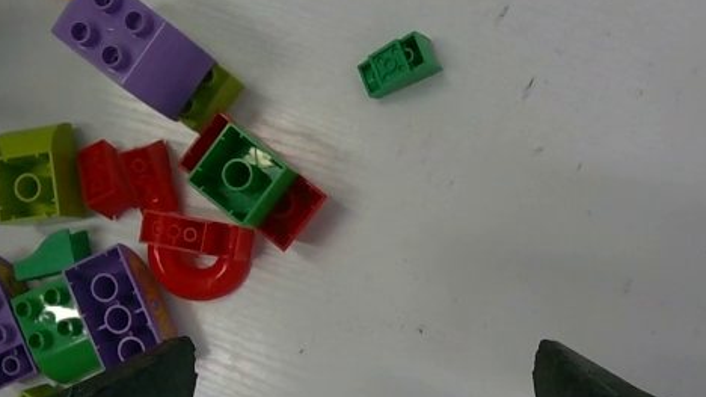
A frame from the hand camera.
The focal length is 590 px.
> Am I right that the small green brick @ <406, 62> is wider than 2 inches? Reply YES or NO.
NO.
> Estimate how far the purple brick @ <104, 24> lies from the small green brick @ <406, 62> in the physical scene. Roughly is fine.
roughly 5 inches
> How far does the small green brick @ <406, 62> lie from the point of view of this shot? Roughly is fine.
It's 10 inches away.
> Estimate how far from the lens the purple brick @ <104, 24> is. Roughly is fine.
The purple brick @ <104, 24> sits about 9 inches away.
